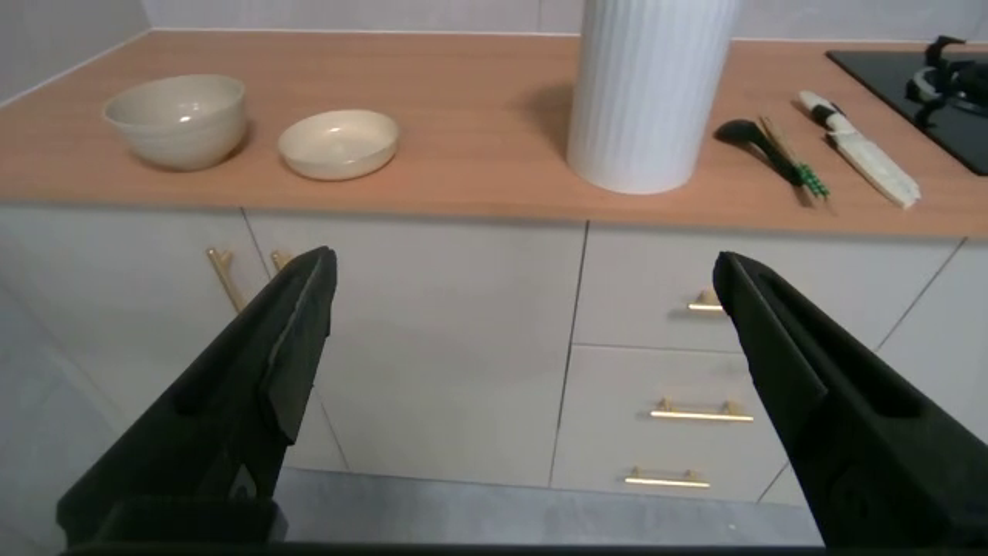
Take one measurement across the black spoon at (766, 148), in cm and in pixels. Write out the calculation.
True size ≈ 10.2 cm
Edges: (724, 123), (798, 168)
Size in pixels = √((798 - 724)² + (168 - 123)²) = 87 px
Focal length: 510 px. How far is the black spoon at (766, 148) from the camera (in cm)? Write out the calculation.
Depth = focal length · true size / size in pixels = 510 · 10.2 / 87 = 59.8 cm
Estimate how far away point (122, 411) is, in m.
0.90
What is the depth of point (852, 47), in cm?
90.6
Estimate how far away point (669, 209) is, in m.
0.51
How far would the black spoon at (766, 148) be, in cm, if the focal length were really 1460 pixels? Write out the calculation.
Depth = focal length · true size / size in pixels = 1460 · 10.2 / 87 = 171.2 cm
